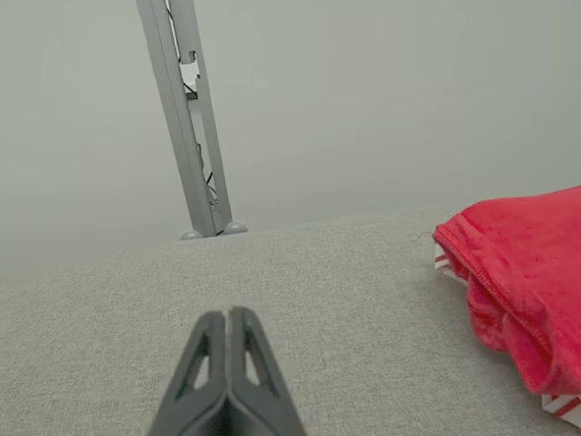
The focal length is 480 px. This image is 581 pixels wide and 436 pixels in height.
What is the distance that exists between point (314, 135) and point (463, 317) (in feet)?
1.567

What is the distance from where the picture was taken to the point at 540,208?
0.315 metres

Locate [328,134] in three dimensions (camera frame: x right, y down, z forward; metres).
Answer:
(0.053, -0.122, 0.758)

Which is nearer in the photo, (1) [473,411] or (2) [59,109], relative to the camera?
(1) [473,411]

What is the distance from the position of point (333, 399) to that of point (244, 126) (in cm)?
54.2

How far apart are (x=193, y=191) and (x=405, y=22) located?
0.378m

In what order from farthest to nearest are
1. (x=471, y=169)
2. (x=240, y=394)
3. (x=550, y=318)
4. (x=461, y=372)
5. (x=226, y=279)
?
(x=471, y=169), (x=226, y=279), (x=461, y=372), (x=550, y=318), (x=240, y=394)

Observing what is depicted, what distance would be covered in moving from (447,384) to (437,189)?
56.7 cm

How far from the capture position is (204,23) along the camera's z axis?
683 millimetres

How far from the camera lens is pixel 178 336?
322 mm

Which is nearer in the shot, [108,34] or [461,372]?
[461,372]

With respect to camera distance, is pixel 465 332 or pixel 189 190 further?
pixel 189 190

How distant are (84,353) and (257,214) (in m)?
0.507

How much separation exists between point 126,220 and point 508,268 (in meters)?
0.634

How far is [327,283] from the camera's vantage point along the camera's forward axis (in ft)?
1.228

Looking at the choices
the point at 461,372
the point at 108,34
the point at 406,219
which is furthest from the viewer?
the point at 108,34

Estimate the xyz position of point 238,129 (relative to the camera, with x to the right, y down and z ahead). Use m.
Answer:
(-0.079, -0.131, 0.744)

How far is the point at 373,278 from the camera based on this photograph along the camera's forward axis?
1.229ft

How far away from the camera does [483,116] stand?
764 millimetres

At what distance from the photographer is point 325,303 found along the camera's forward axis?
13.69 inches

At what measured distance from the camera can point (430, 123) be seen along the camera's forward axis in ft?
2.497

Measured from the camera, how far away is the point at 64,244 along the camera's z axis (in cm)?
78.0

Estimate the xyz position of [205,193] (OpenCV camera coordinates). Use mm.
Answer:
(-137, -39, 780)
